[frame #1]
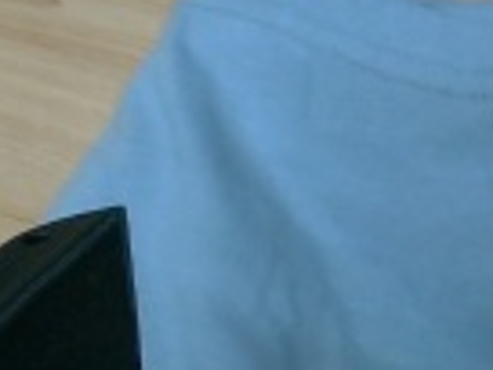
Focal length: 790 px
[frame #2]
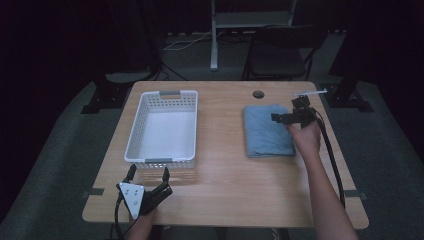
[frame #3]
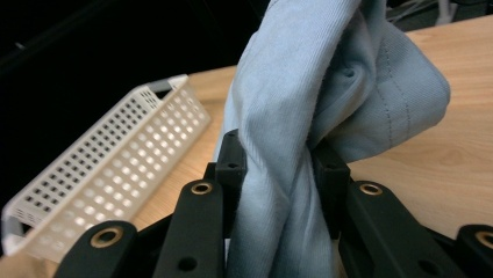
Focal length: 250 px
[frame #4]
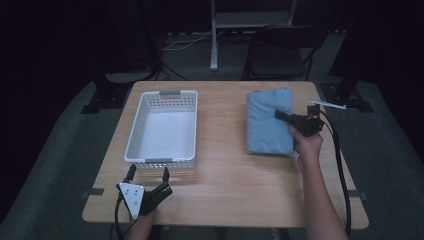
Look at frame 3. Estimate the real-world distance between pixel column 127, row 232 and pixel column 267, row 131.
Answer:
Pixel column 127, row 232 and pixel column 267, row 131 sit about 4.5 centimeters from each other.
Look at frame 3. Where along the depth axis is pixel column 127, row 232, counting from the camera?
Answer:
Pixel column 127, row 232 appears at a camera distance of 5.8 centimeters.
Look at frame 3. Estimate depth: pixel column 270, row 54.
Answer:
Looking through the camera, pixel column 270, row 54 is about 8.2 centimeters away.
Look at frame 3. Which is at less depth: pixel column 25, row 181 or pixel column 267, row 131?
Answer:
For pixel column 25, row 181 versus pixel column 267, row 131, closer to the camera is pixel column 267, row 131.
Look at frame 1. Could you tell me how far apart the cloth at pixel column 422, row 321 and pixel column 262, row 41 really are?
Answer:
Pixel column 262, row 41 lies at a distance from the cloth at pixel column 422, row 321 of about 7.5 centimeters.
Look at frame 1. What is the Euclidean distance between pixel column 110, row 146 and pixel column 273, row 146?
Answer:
Going straight from pixel column 110, row 146 to pixel column 273, row 146 covers 4.3 centimeters.
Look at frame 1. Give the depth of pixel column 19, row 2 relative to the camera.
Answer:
From the lens, pixel column 19, row 2 is about 28.5 centimeters away.
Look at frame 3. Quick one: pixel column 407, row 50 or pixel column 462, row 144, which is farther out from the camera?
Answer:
Out of pixel column 462, row 144 and pixel column 407, row 50, the one further from the camera is pixel column 462, row 144.
